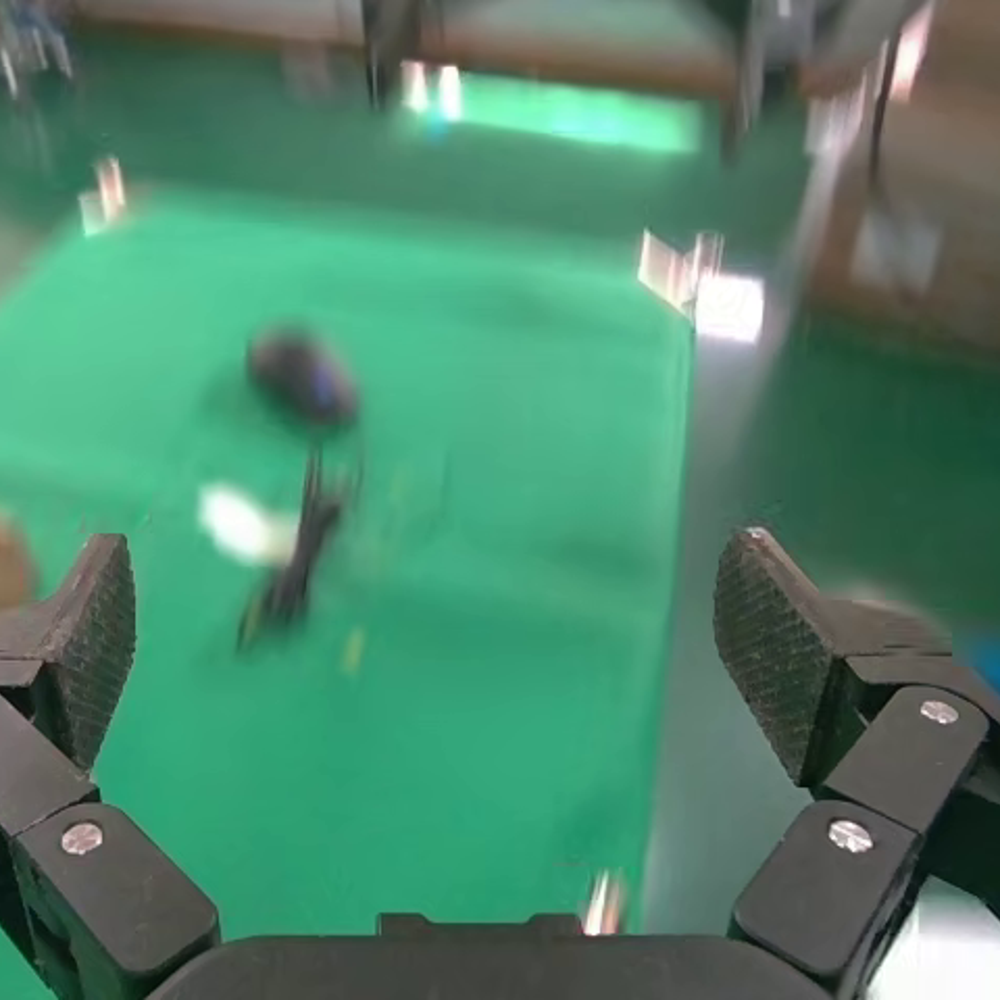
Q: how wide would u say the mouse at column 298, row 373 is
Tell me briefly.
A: The mouse at column 298, row 373: about 5.0 cm.
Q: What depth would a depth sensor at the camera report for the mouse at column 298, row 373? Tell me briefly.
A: It's 61.7 cm away.
